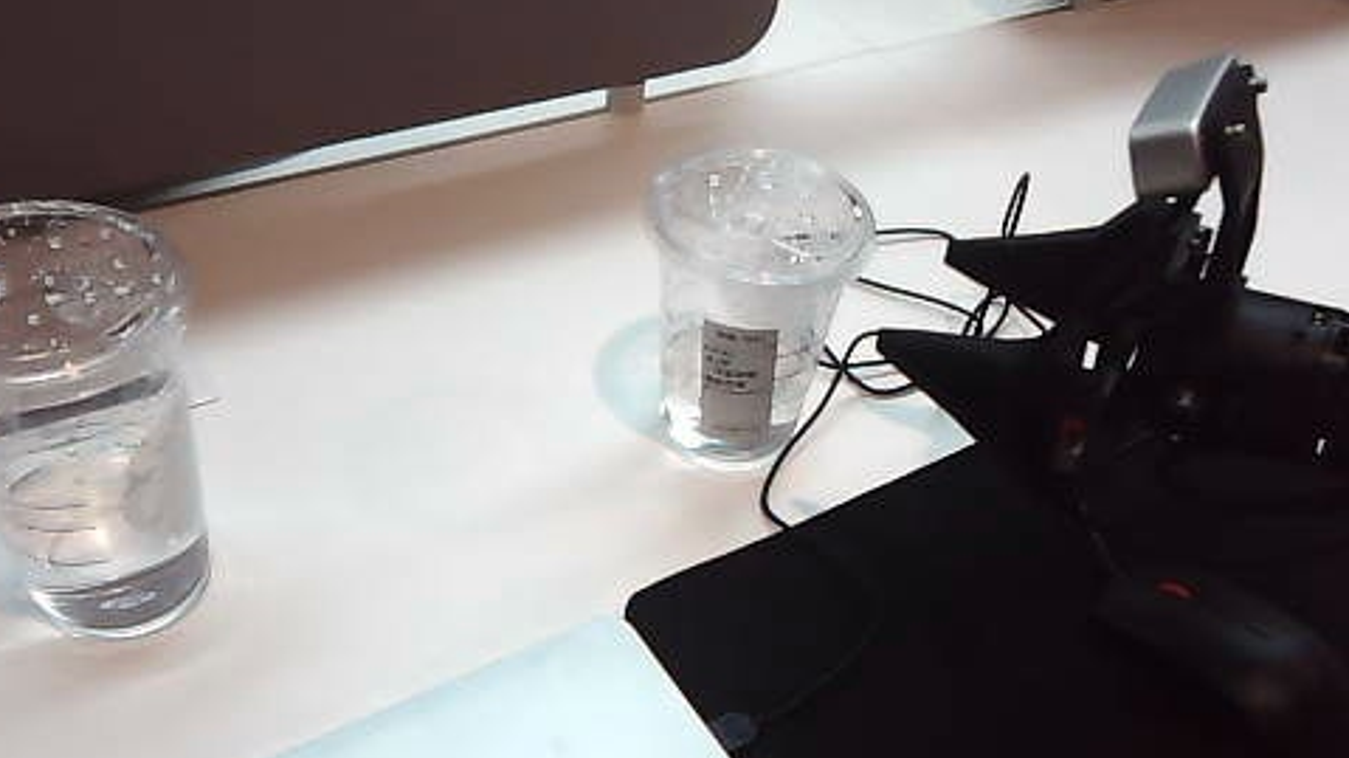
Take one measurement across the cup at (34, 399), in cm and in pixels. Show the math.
Real size ≈ 15.6 cm
Opposite edges: (19, 205), (52, 621)
Size in pixels = sqrt((52 - 19)^2 + (621 - 205)^2) = 417 px
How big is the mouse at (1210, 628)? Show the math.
Real size ≈ 10.0 cm
Opposite edges: (1127, 569), (1333, 716)
Size in pixels = sqrt((1333 - 1127)^2 + (716 - 569)^2) = 253 px
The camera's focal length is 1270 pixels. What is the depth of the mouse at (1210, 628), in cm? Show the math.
Distance = focal length * real size / size in pixels = 1270 * 10.0 / 253 = 50.2 cm
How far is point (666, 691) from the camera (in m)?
0.489
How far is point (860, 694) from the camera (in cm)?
51.4
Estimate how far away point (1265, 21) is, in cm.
99.4
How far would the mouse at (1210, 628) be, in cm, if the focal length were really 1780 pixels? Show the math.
Distance = focal length * real size / size in pixels = 1780 * 10.0 / 253 = 70.4 cm
